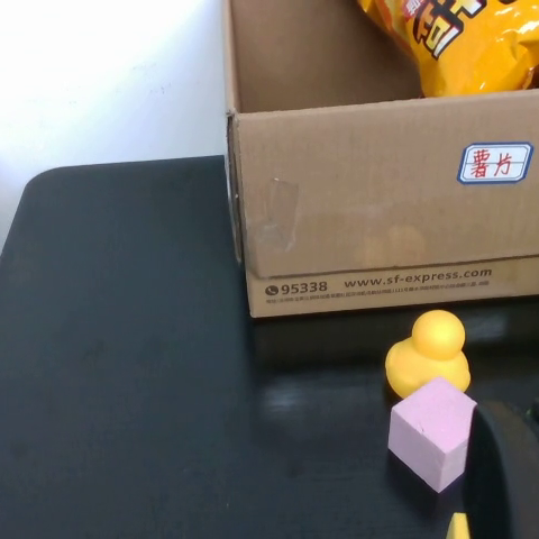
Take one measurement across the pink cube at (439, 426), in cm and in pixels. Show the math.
Actual size ≈ 4.8 cm
Edge pixels: (405, 465), (467, 396)
Apparent size = √((467 - 405)² + (465 - 396)²) = 93 px
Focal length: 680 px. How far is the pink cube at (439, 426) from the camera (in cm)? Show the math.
Depth = focal length × actual size / apparent size = 680 × 4.8 / 93 = 35.1 cm
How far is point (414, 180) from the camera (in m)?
0.373
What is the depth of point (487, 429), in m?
0.102
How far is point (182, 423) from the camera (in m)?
0.384
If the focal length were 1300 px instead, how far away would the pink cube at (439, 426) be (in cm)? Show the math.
Depth = focal length × actual size / apparent size = 1300 × 4.8 / 93 = 67.1 cm
